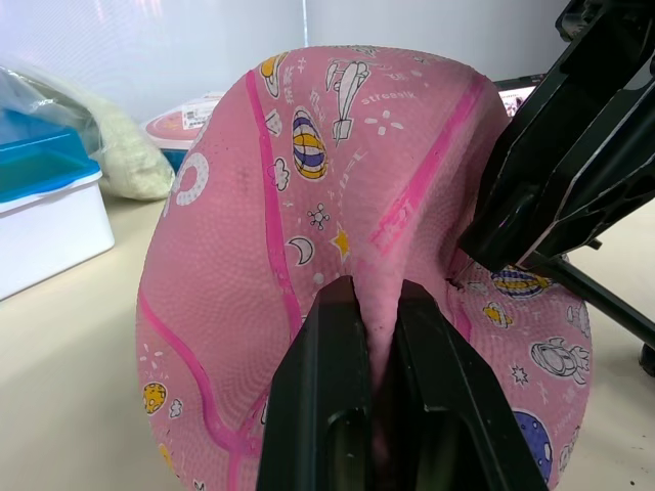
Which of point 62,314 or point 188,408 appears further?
point 62,314

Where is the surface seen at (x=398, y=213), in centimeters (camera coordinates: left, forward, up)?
(-1.4, 7.7, 0.6)

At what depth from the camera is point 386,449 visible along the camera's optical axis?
0.067 m

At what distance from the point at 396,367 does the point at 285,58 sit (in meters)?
0.085

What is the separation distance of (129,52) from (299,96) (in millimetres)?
616

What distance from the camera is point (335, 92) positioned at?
0.097 meters

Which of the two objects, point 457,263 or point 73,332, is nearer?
point 457,263

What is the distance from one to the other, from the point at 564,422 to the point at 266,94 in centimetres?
11.5

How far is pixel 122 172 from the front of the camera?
14.55 inches

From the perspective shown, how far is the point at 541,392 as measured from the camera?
0.100 metres

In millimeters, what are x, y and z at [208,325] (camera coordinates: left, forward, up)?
(36, 121, -25)

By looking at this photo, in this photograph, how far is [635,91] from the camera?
84mm

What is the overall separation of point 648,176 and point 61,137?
1.171ft

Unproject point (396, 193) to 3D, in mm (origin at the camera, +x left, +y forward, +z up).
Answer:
(-14, 79, 10)

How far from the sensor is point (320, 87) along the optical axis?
0.100m

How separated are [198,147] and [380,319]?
0.089 meters

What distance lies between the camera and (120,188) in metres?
0.381

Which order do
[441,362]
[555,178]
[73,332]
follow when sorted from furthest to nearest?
[73,332] → [555,178] → [441,362]

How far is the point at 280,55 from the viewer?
10.9 cm

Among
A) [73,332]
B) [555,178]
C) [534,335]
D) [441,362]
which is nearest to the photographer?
[441,362]

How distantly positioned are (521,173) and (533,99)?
2.0 centimetres

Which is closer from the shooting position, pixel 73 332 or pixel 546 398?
pixel 546 398

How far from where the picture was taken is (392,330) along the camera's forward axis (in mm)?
70
